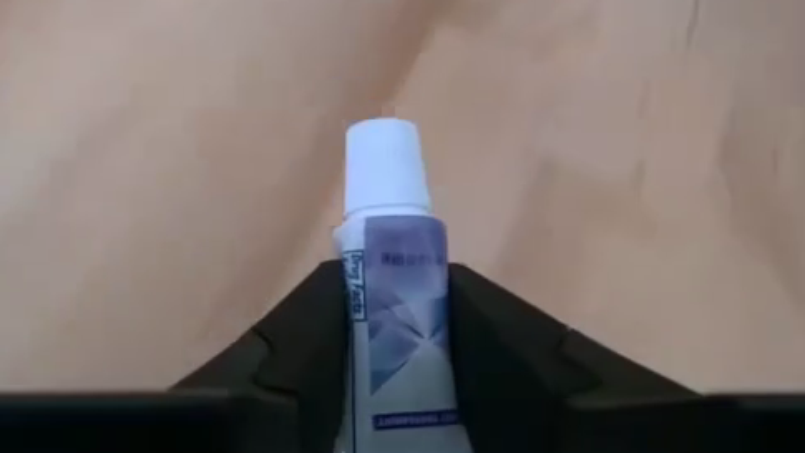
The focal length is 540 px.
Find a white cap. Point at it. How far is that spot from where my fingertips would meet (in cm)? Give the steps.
Where the fingertips would meet: pixel (396, 291), depth ≈ 11.0 cm
White cap: pixel (384, 156), depth ≈ 10.6 cm
Forward = object depth - fingertip depth = 10.6 - 11.0 = -0.4 cm
Right of the fingertips ≈ -0.3 cm
Down from the fingertips ≈ -2.7 cm
Distance = √(forward² + right² + down²) = √((-0.4)² + (-0.3)² + (-2.7)²) = 2.7 cm
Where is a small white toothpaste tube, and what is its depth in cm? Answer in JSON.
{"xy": [402, 452], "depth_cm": 8.5}
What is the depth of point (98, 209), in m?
0.142
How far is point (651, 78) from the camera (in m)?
0.170
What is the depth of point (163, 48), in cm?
16.8
